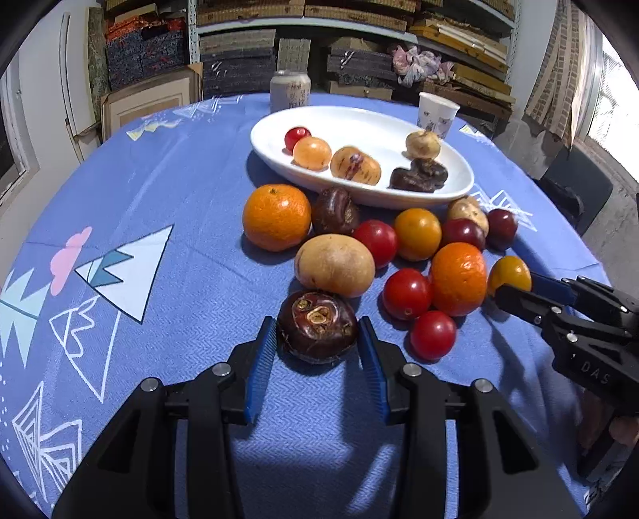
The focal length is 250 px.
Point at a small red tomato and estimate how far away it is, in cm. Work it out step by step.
Location: (376, 235)
Opposite edges: (365, 221), (392, 259)
Size in the image = √((392 - 365)² + (259 - 221)²) = 47 px
True size ≈ 3.0 cm
Depth = focal length · true size / size in the image = 250 · 3.0 / 47 = 16.0 cm
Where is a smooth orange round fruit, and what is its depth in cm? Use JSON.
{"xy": [276, 216], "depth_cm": 14.6}
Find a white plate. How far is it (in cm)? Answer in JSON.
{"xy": [378, 134], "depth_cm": 32.0}
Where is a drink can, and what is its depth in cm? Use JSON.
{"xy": [289, 87], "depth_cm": 30.0}
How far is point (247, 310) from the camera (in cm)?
14.2
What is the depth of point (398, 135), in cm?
31.5
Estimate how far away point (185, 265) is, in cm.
15.9
